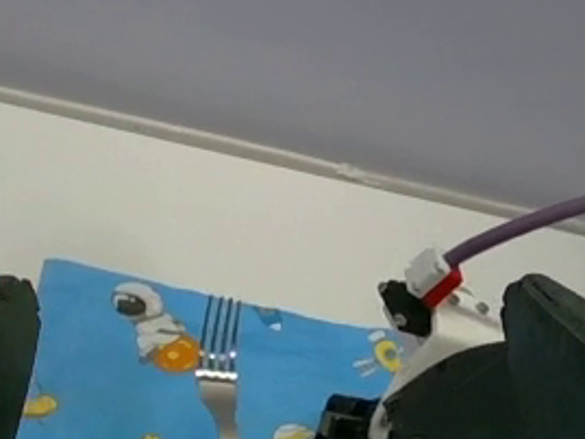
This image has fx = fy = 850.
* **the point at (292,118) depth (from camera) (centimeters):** 79.2
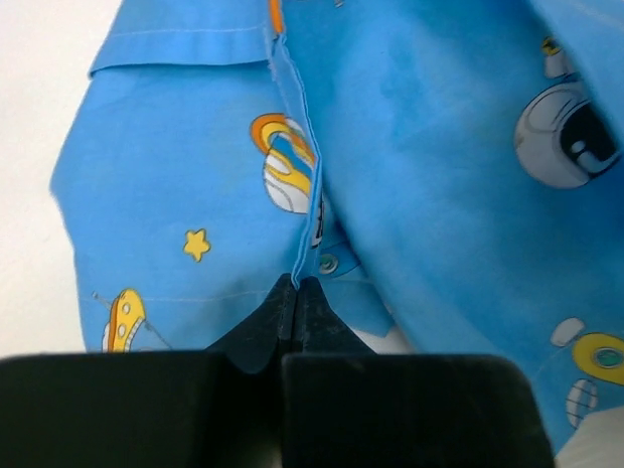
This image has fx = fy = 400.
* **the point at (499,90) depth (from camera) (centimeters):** 13.2
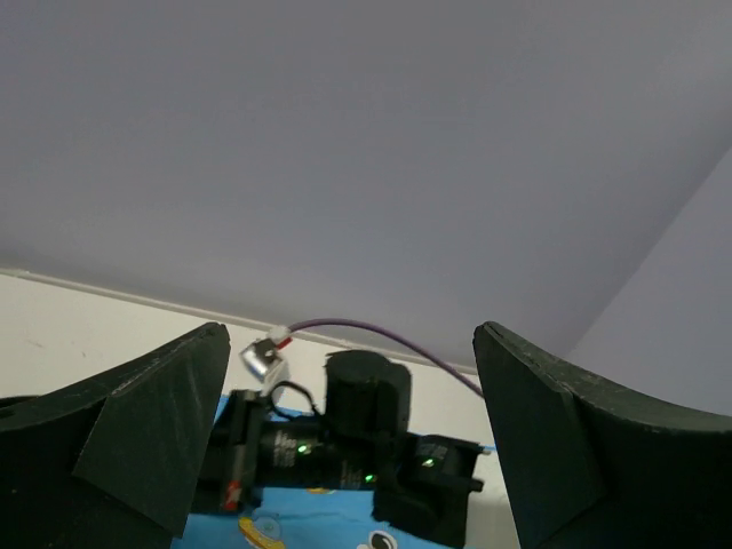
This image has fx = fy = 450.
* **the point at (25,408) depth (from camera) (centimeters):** 7.9
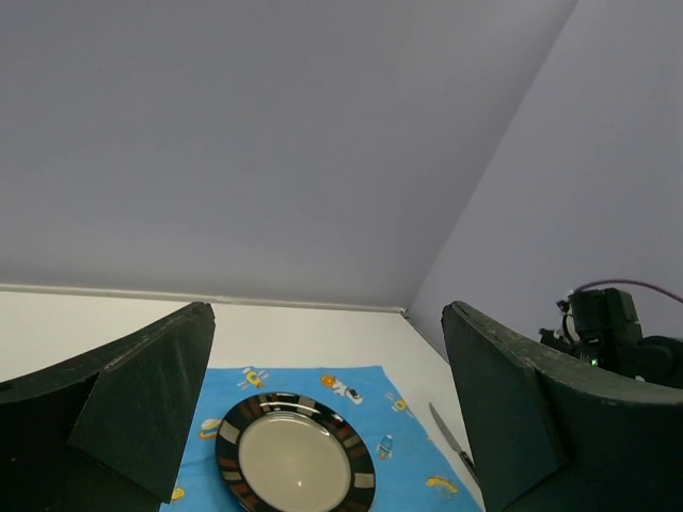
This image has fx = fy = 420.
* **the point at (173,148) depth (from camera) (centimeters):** 66.7
